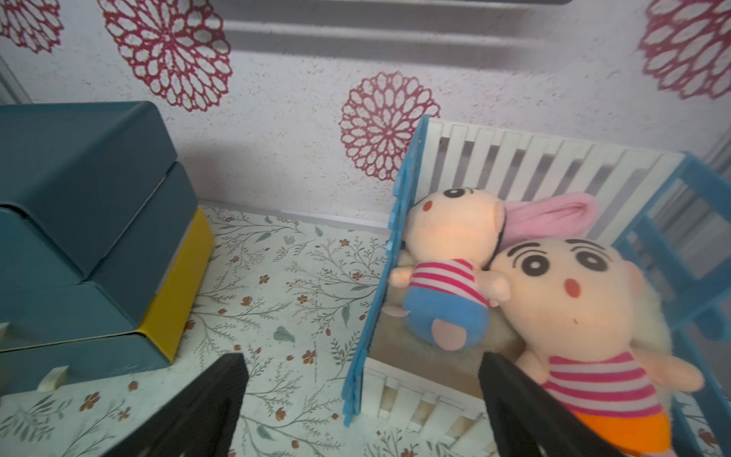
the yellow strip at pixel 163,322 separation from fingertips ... 31.4 centimeters.
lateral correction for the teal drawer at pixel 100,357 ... Left.
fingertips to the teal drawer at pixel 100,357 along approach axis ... 11.9 centimeters.
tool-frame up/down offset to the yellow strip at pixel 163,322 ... Down by 14.2 centimeters.
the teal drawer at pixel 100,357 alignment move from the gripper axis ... Left by 28.2 centimeters, down by 15.4 centimeters.
